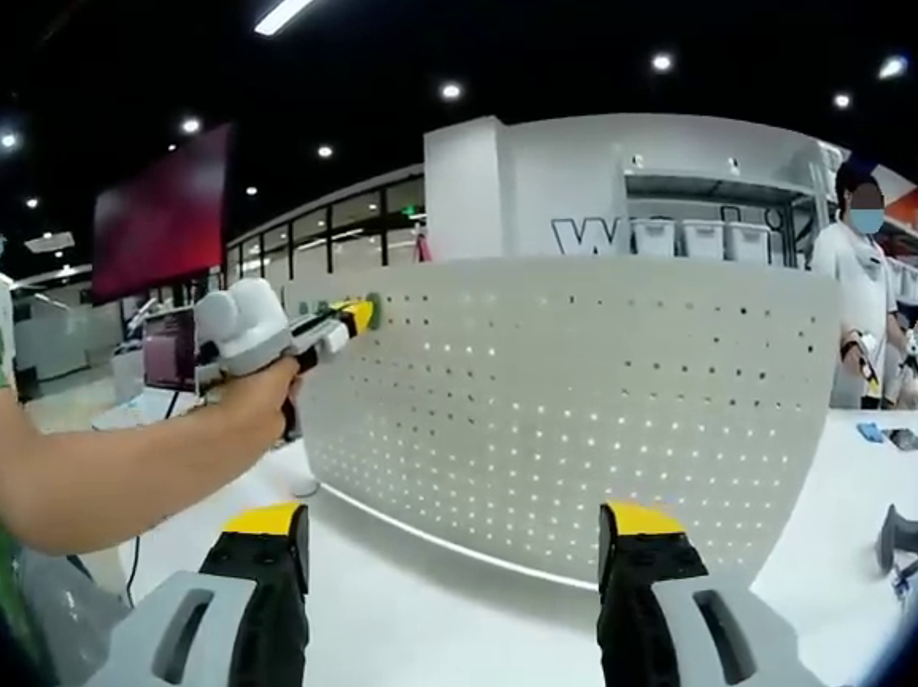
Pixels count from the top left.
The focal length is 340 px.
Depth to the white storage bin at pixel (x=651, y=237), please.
Approx. 170.6 cm.
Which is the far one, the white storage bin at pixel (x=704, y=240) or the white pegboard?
The white storage bin.
